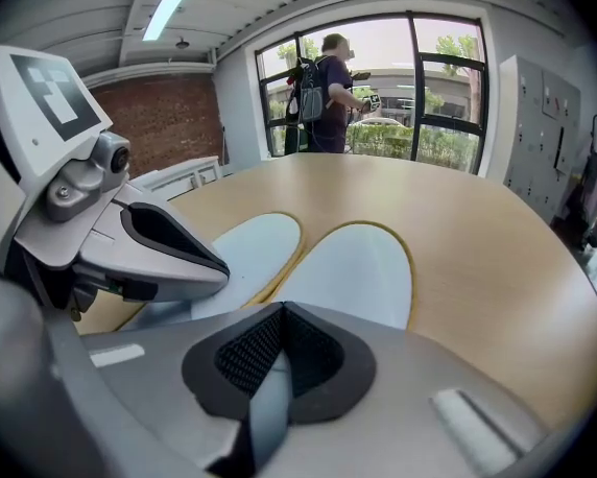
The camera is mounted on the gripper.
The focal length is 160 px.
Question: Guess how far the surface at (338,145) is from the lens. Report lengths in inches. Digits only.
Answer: 36

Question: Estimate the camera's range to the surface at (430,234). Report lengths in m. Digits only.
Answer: 0.17

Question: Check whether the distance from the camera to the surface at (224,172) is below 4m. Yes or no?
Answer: yes

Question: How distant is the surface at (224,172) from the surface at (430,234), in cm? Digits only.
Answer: 369

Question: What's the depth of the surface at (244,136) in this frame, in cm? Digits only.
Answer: 245

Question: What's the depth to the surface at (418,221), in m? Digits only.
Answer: 0.19

